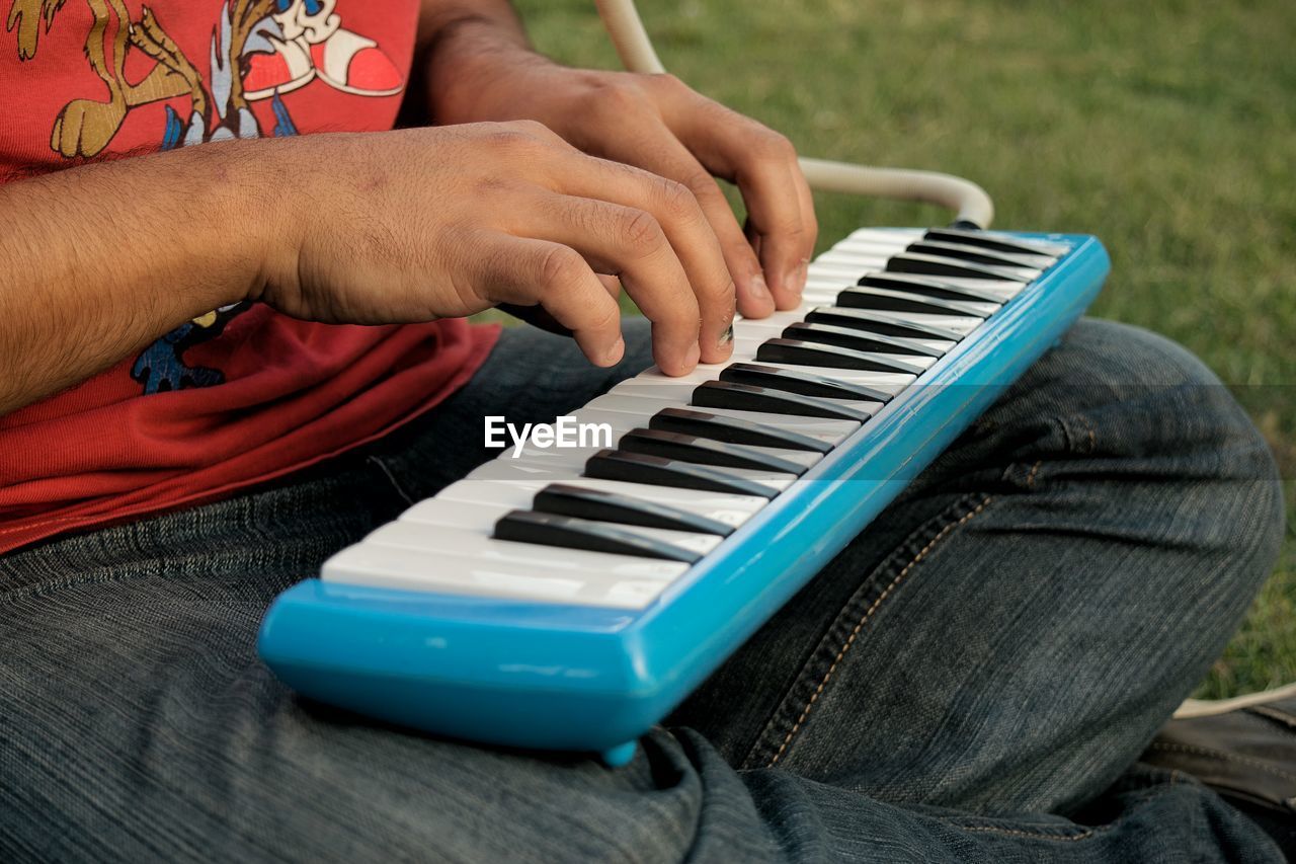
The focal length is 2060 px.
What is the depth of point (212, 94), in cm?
73.0
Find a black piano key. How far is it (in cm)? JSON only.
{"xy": [583, 536], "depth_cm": 55.6}
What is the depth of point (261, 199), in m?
0.625
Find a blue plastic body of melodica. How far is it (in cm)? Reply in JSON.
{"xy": [693, 617], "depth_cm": 53.2}
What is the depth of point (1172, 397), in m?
0.823
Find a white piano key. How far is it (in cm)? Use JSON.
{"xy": [507, 573], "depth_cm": 54.3}
